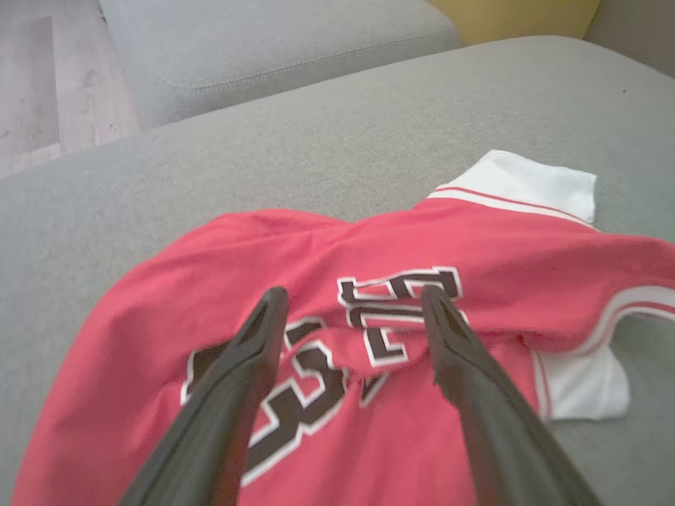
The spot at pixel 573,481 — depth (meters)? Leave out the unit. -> 0.050
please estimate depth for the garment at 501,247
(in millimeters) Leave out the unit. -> 165
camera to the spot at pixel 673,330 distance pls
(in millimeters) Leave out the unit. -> 197
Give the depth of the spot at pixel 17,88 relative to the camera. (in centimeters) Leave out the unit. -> 122.0
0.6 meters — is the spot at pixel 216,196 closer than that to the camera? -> yes
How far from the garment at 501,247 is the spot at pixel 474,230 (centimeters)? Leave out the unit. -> 1.8
